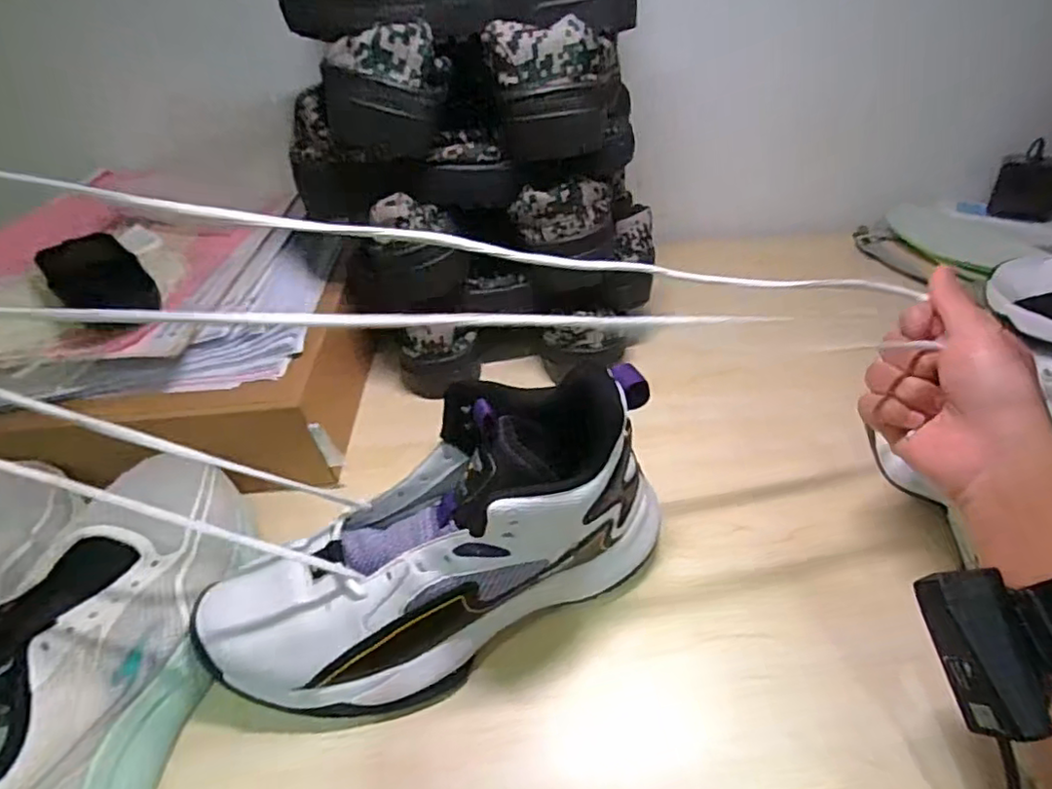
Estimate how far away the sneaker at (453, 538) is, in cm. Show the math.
Edges: (208, 668), (649, 387)
Real span across the line of sight ~ 29.7 cm
Span in the image = sqrt((649 - 208)**2 + (668 - 387)**2) = 523 px
Focal length ~ 610 px
Depth = focal length * real span / span in the image = 610 * 29.7 / 523 = 34.6 cm
